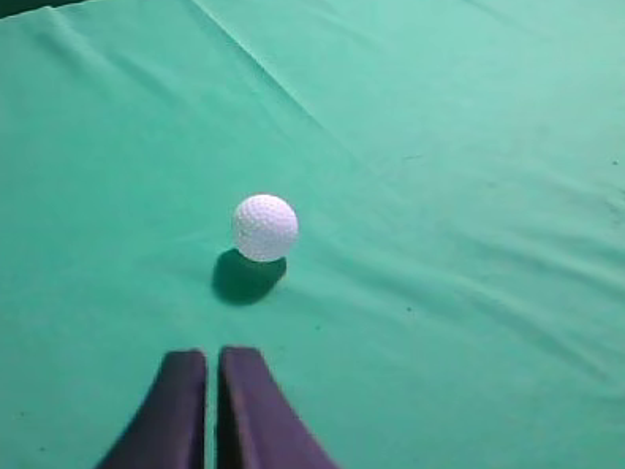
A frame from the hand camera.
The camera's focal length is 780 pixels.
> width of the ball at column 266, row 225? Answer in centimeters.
3.7
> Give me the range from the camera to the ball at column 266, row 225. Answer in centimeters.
43.5
